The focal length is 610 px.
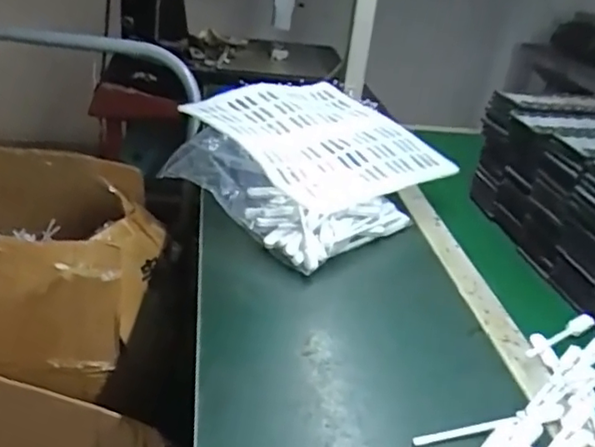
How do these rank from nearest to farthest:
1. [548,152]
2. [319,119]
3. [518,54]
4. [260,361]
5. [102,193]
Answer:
[260,361] < [548,152] < [319,119] < [102,193] < [518,54]

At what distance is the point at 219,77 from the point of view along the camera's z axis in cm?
126.9

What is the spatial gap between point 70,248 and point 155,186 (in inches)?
25.74

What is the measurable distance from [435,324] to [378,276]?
10.6 centimetres

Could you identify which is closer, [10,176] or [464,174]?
[464,174]

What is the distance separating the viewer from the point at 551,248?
0.733 metres

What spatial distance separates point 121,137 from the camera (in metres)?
1.449

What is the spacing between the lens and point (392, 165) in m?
0.841

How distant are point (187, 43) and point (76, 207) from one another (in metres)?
0.600

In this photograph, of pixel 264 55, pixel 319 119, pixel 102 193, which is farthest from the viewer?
pixel 264 55

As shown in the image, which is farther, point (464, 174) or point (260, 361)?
point (464, 174)

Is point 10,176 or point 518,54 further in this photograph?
point 518,54

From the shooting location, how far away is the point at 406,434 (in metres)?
0.497

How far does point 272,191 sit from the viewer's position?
78.1 cm

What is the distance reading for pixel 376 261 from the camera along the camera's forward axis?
755 mm

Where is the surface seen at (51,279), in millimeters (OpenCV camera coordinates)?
(-308, 70, 757)

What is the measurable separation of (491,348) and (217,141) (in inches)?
17.94

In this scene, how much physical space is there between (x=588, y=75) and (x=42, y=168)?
1808 millimetres

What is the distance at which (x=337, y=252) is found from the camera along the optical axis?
0.725m

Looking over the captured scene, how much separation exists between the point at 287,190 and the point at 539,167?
1.060 ft

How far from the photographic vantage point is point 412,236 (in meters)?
0.809

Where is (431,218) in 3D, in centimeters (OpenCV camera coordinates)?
(18.6, -0.8, 84.3)

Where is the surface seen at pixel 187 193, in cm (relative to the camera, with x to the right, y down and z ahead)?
(-24.8, -6.6, 136.2)
